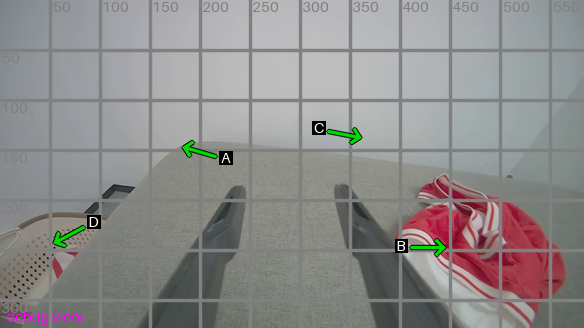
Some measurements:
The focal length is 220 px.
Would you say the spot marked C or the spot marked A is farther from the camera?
The spot marked C, I'd say.
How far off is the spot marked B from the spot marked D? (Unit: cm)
Estimated: 87.0 cm.
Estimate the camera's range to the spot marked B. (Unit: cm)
About 25.2 cm.
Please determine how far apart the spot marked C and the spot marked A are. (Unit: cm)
They're about 46.9 cm apart.
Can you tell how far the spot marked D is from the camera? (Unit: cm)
Looks like 56.5 cm.
